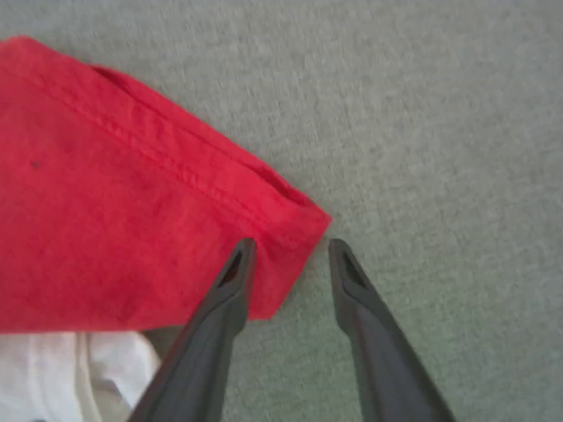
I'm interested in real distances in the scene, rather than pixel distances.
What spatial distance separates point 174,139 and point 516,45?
20.3 cm

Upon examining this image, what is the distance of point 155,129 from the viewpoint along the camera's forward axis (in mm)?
142

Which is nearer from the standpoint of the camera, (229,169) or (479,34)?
(229,169)

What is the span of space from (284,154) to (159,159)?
6.0cm

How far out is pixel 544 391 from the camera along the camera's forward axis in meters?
0.116

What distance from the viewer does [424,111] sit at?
0.503ft

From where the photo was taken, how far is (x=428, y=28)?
155 mm

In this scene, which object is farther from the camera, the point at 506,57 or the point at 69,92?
the point at 506,57

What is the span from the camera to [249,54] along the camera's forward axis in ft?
0.506

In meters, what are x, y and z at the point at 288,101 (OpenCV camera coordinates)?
(0.004, -0.058, 0.152)

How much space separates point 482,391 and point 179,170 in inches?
6.53

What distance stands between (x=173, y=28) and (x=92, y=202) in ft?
0.340

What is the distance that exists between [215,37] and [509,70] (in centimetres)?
16.8

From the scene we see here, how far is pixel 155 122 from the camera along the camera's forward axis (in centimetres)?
14.3

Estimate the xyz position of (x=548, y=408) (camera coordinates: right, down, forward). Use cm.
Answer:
(11.6, 8.6, 11.6)

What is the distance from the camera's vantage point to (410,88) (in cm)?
15.6

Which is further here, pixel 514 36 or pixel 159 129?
pixel 514 36

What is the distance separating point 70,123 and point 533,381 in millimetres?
239

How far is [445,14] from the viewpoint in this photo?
6.20 inches

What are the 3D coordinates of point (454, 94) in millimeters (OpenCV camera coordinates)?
(97, -65, 157)

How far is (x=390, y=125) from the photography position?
150 mm
